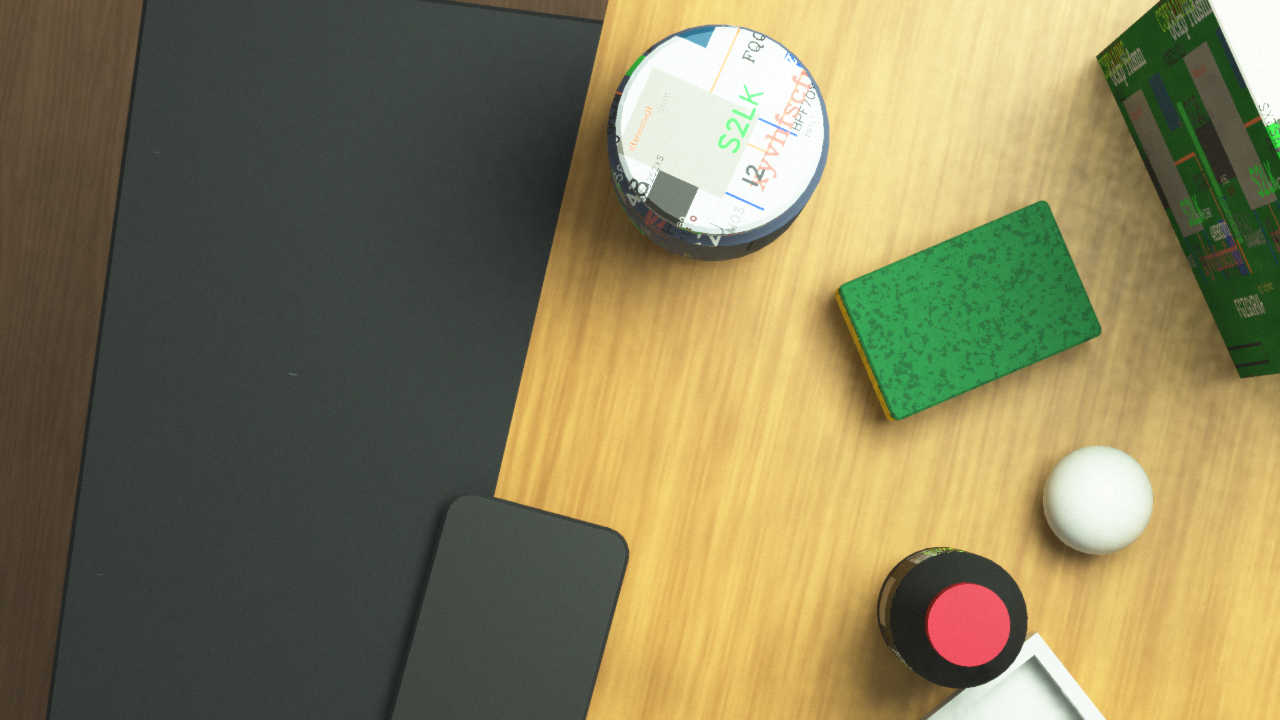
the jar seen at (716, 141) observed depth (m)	1.18
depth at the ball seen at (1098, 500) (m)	1.25
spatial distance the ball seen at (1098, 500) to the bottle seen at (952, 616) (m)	0.10
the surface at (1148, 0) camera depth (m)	1.29
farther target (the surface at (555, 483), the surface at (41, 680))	surface at (41, 680)
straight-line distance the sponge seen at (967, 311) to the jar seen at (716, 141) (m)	0.14
